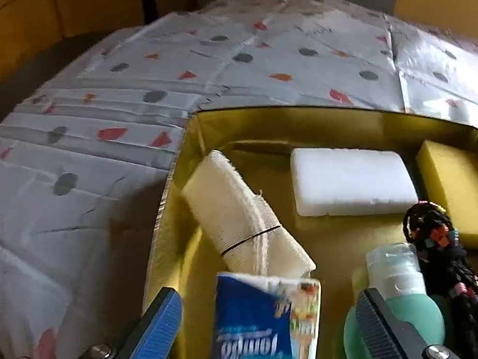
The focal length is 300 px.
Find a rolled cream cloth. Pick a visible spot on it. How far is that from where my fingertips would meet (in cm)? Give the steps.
Where the fingertips would meet: pixel (267, 288), depth: about 13.1 cm
Rolled cream cloth: pixel (246, 222), depth: about 19.1 cm
Ahead = object depth - fingertip depth = 19.1 - 13.1 = 6.0 cm
Right of the fingertips: about -1.4 cm
Down from the fingertips: about -2.7 cm
Total distance = sqrt(ahead^2 + right^2 + down^2) = sqrt(6.0^2 + (-1.4)^2 + (-2.7)^2) = 6.7 cm
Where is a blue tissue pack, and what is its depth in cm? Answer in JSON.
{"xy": [262, 345], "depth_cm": 13.4}
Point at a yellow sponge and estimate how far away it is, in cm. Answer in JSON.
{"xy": [461, 193], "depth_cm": 20.6}
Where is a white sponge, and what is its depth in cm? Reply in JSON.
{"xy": [352, 181], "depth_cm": 21.8}
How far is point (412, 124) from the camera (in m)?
0.241
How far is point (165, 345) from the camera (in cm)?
9.3
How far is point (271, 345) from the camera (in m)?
0.134
